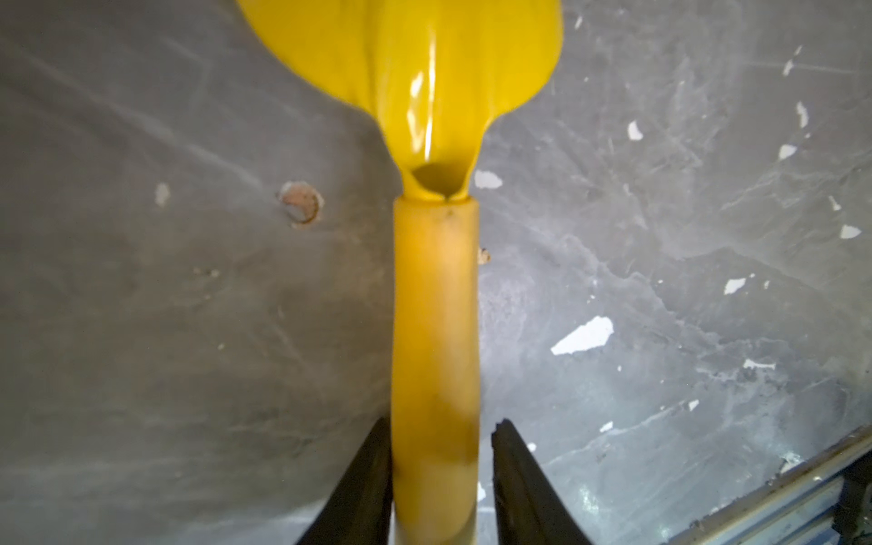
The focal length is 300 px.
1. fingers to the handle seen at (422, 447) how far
It's 2.6 centimetres.
